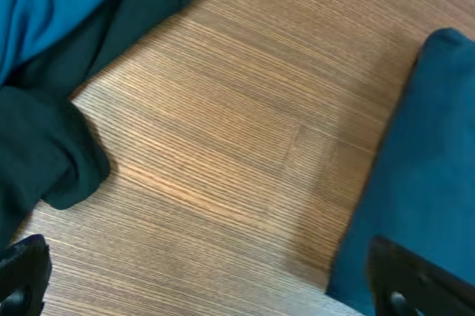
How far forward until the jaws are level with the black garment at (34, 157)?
9.5 cm
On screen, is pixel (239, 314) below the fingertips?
yes
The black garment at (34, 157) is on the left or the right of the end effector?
left
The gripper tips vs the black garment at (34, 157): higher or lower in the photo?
lower
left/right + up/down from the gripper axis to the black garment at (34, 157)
left: 10.3 cm / down: 2.3 cm
